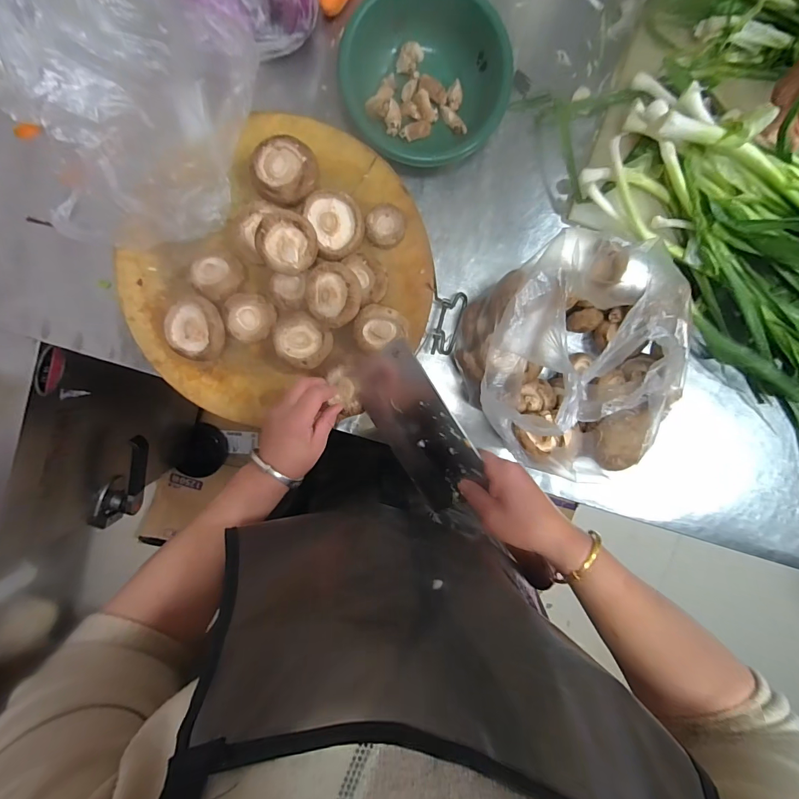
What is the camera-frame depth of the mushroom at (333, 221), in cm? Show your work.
Edges: (318, 190), (346, 256)
Actual size across the line of sight ≈ 8.4 cm
Apparent size = √((346 − 318)² + (256 − 190)²) = 72 px
Focal length ≈ 390 px
Depth = focal length × actual size / apparent size = 390 × 8.4 / 72 = 45.5 cm
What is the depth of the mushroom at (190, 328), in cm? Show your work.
Edges: (194, 297), (194, 360)
Actual size across the line of sight ≈ 7.2 cm
Apparent size = 360 − 297 = 63 px
Depth = focal length × actual size / apparent size = 390 × 7.2 / 63 = 44.6 cm
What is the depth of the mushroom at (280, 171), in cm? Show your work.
Edges: (285, 135), (285, 207)
Actual size across the line of sight ≈ 8.2 cm
Apparent size = 207 − 135 = 72 px
Depth = focal length × actual size / apparent size = 390 × 8.2 / 72 = 44.4 cm
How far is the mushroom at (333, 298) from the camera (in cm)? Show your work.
Edges: (333, 262), (333, 328)
Actual size across the line of sight ≈ 7.4 cm
Apparent size = 328 − 262 = 66 px
Depth = focal length × actual size / apparent size = 390 × 7.4 / 66 = 43.7 cm
